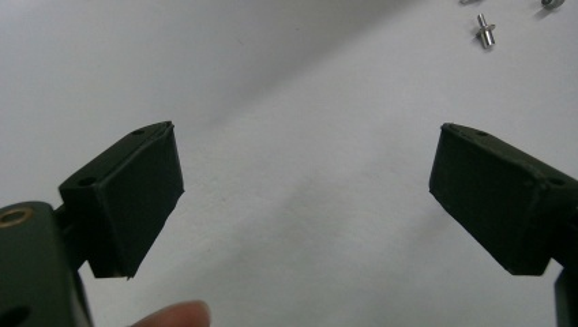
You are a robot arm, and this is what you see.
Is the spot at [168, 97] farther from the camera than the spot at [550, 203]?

yes

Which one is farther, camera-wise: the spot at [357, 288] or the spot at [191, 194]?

the spot at [191, 194]

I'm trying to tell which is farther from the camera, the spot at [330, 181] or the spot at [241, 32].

the spot at [241, 32]

